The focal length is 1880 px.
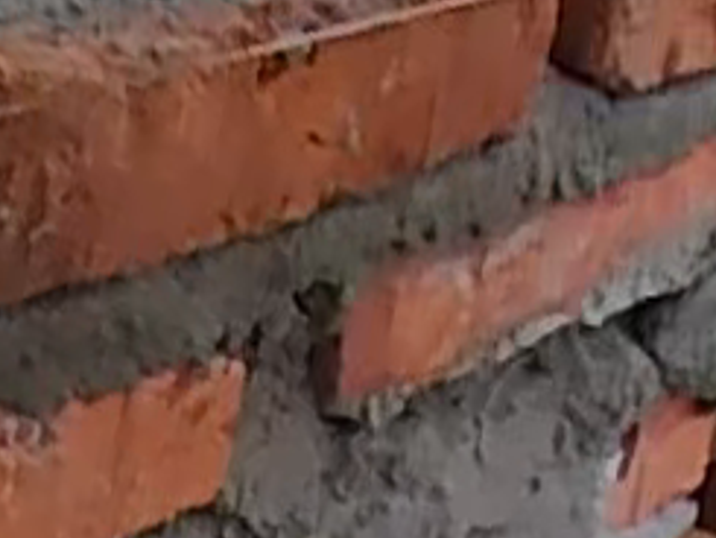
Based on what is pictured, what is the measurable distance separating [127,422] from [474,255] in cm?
12.6

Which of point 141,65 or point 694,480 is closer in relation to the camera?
point 141,65

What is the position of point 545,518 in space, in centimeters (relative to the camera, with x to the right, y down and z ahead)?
(5.8, 7.8, 59.4)

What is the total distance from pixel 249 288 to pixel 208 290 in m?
0.015

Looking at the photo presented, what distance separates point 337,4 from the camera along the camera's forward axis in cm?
43.6

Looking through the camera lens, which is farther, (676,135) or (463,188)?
(676,135)

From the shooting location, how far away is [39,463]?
0.412 m

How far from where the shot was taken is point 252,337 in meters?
0.456

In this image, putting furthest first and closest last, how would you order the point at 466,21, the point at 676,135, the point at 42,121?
the point at 676,135 → the point at 466,21 → the point at 42,121

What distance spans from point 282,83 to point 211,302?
2.13 inches

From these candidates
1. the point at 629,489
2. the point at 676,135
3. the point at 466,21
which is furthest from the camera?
the point at 629,489

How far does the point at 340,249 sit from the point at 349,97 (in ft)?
0.147

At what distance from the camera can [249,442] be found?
1.551 ft

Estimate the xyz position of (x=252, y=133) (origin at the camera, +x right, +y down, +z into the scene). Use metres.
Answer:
(-0.024, -0.030, 0.421)

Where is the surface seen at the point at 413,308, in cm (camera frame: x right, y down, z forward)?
(1.4, 1.0, 50.0)

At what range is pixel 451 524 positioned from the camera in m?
0.557

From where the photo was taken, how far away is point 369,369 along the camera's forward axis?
1.627 feet

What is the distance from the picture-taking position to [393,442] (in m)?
0.519

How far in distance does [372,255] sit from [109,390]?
8.8 centimetres

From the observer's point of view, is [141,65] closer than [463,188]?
Yes

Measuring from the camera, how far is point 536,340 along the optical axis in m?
0.550

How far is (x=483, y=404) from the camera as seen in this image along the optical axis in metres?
0.552

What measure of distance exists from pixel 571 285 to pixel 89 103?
0.687 feet
